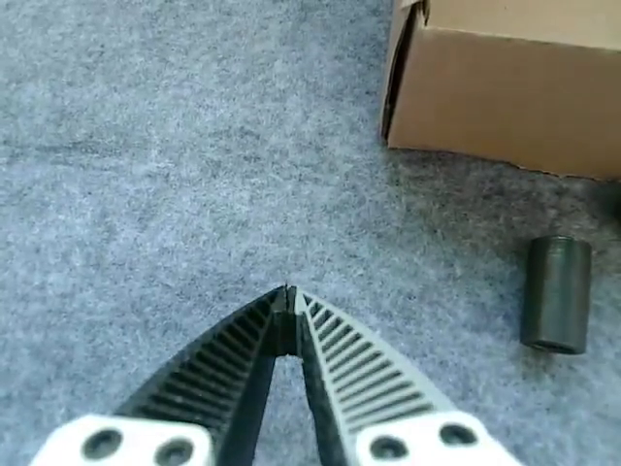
The camera depth at the sleeve @ (557, 290) is 12.9cm.
The z-distance from the camera to the spot at (2, 264) is 15.5cm.
Of the spot at (405, 16) and the spot at (375, 188), the lower depth value goes to the spot at (405, 16).
From where the picture was taken, the spot at (394, 184) is about 15.8cm away.
The distance between the lens and the spot at (405, 199) is 15.5cm.
The actual distance between the sleeve @ (557, 290) and the spot at (394, 184) is close to 6.1cm.
